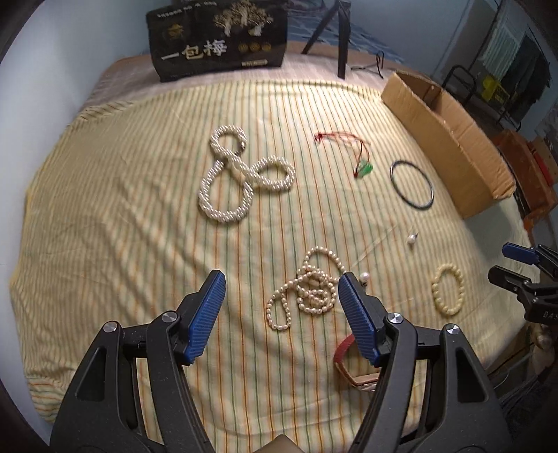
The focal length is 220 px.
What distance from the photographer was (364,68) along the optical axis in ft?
1.26

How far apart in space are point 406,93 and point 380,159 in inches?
5.21

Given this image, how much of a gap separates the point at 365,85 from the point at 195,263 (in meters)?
0.42

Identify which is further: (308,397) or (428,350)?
(308,397)

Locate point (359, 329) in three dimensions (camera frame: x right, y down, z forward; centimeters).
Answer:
(3.2, 4.4, 7.5)

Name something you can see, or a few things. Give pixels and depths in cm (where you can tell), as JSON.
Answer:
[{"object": "dark bangle", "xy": [412, 185]}, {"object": "loose pearl", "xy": [412, 239], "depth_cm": 18.9}, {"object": "green pendant", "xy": [363, 169], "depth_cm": 22.4}, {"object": "thick pearl rope", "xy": [241, 174]}, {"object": "tangled pearl strand", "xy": [307, 289]}, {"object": "cream bead bracelet", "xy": [447, 291]}]

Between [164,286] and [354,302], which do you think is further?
[164,286]

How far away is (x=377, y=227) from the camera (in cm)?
19.5

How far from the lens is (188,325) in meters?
0.07

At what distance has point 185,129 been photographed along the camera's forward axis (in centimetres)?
22.6

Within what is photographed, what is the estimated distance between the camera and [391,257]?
18.4cm

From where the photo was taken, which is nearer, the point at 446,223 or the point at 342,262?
the point at 342,262

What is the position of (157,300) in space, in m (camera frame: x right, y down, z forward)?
(-0.099, 0.064, 0.145)

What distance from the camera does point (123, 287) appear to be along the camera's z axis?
0.468 ft

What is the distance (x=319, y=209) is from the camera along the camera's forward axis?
19.7 cm

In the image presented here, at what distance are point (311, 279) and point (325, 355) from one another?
65 millimetres

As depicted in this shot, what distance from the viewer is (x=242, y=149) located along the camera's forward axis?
0.712 ft

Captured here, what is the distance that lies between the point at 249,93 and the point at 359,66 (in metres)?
0.32
